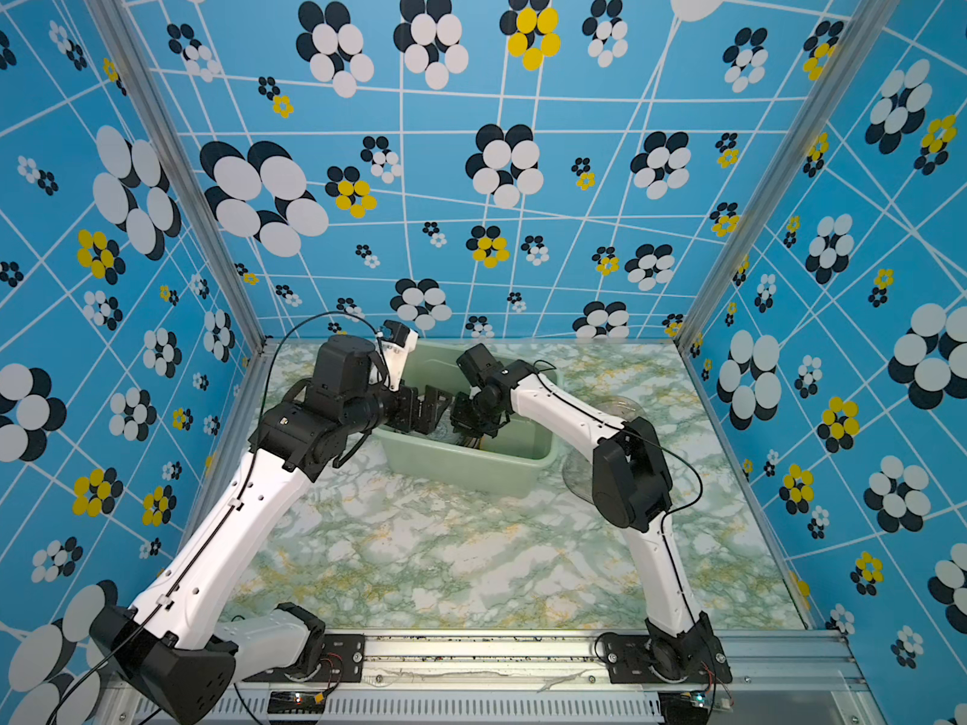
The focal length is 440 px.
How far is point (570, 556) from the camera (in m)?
0.865
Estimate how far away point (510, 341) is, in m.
1.256
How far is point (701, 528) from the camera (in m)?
0.897
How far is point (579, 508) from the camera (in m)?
0.923
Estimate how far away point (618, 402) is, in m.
1.077
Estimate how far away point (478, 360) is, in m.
0.800
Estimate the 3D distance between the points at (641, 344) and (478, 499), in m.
0.654
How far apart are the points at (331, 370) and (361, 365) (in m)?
0.037
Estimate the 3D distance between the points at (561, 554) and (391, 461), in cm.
39.1
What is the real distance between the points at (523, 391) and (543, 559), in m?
0.376
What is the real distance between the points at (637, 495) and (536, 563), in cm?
35.3
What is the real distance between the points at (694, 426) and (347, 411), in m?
0.879
